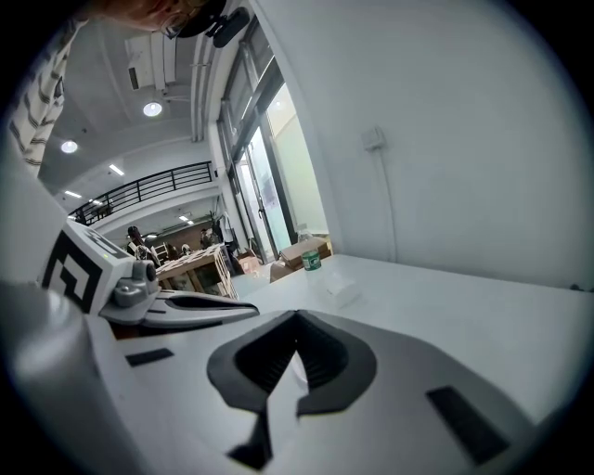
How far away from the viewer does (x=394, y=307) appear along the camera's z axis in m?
0.276

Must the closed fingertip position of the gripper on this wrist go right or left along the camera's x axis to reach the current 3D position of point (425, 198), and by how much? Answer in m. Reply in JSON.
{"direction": "right", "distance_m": 0.456}

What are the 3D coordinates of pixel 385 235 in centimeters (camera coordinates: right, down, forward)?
(38.6, -1.9, 55.8)

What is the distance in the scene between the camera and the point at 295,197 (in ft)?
5.180

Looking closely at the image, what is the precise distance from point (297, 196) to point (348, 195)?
38.07 inches

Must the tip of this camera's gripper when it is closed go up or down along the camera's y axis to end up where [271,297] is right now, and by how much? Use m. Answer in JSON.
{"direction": "down", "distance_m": 0.161}

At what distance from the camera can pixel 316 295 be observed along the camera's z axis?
43.2 cm

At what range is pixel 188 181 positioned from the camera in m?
3.610

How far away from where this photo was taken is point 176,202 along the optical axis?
3479 mm

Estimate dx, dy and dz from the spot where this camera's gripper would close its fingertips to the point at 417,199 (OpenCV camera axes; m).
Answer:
(0.441, -0.197, 0.303)

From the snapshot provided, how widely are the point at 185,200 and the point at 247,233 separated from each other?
2.359 m

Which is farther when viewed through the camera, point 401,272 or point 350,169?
point 350,169

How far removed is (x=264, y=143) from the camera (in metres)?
1.551

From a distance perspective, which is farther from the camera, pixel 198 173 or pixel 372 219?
pixel 198 173

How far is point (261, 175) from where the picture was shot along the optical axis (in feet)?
6.645

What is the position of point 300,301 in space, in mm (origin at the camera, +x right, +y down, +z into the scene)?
(7, 197, 420)

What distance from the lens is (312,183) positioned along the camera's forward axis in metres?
1.283

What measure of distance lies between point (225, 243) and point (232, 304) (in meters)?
3.803

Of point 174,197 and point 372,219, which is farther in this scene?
point 174,197

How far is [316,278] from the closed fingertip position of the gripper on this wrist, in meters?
0.389

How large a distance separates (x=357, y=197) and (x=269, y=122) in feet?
5.544

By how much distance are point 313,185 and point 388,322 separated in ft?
4.114

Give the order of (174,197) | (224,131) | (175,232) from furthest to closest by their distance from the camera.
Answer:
(175,232) > (174,197) > (224,131)

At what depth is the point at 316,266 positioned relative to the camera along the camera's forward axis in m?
0.470

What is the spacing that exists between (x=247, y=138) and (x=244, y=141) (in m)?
0.121

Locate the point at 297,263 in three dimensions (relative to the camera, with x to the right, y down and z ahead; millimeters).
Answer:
(-2, 134, 753)

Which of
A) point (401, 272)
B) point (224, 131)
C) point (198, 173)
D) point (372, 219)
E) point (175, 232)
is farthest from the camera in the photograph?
point (175, 232)
